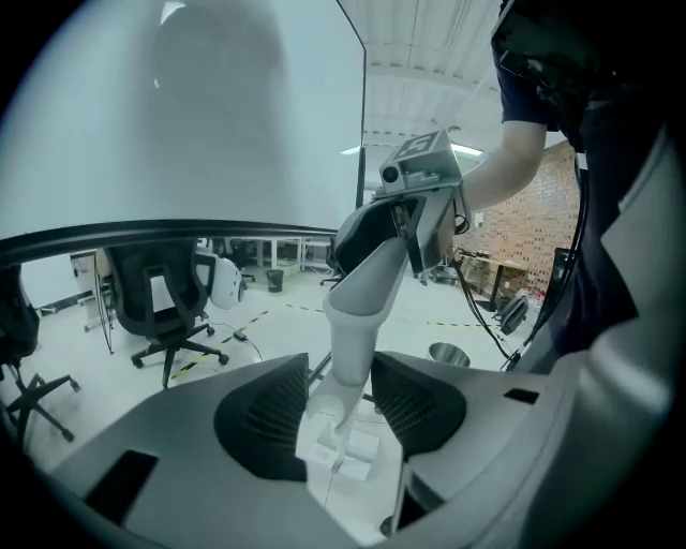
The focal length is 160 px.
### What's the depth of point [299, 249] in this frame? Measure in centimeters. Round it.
316

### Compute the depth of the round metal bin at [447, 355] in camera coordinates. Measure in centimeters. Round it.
79

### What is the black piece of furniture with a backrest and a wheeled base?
an office chair

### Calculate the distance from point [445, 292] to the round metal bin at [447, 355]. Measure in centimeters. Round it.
231

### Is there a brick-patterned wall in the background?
Yes, there is a brick-patterned wall on the right.

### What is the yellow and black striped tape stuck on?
the floor

